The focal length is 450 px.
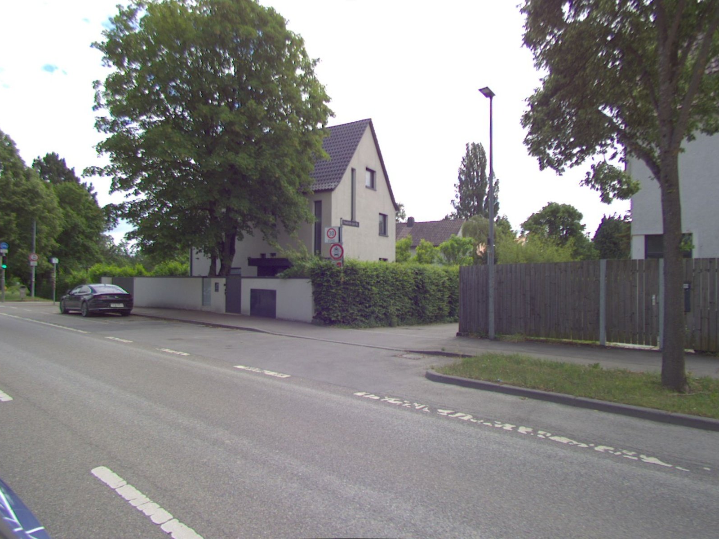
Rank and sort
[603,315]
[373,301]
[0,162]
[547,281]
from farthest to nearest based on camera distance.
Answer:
[0,162] → [373,301] → [547,281] → [603,315]

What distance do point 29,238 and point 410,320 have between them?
103 ft

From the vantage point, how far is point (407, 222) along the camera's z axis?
49.1 meters

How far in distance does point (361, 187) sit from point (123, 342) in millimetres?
17940

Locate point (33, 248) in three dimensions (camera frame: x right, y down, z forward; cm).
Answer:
(-2544, -157, 3464)

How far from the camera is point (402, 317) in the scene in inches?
778

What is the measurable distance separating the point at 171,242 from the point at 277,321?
572cm

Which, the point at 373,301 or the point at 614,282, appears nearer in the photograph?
the point at 614,282

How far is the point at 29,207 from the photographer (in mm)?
34761

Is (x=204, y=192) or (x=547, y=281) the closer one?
(x=547, y=281)

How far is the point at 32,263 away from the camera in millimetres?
33942

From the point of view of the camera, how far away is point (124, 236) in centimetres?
1946

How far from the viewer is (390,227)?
30012 millimetres

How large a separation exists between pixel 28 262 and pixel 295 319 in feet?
96.7

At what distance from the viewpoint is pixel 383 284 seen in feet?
59.8

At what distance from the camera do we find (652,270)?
9511mm

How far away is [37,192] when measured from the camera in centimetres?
3434

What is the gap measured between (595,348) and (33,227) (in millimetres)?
39216

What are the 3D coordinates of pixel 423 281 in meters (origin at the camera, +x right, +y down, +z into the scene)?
(3.02, 0.54, 21.27)

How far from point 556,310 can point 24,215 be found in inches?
1509

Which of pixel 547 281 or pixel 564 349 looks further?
pixel 547 281

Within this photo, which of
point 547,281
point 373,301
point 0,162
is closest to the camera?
point 547,281

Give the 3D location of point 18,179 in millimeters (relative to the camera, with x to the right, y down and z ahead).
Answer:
(-27010, -6892, 35093)
